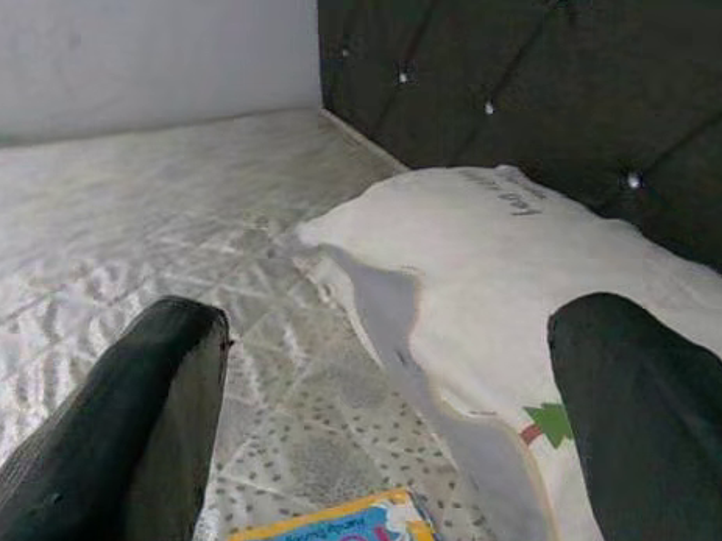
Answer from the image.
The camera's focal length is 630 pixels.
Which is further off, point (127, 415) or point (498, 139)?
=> Point (498, 139) is the more distant one.
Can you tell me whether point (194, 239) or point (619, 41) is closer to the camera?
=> Point (619, 41).
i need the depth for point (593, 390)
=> Depth: 0.094 meters.
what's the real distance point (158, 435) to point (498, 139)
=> roughly 0.889 meters
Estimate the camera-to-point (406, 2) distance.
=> Somewhere near 1.056 meters.
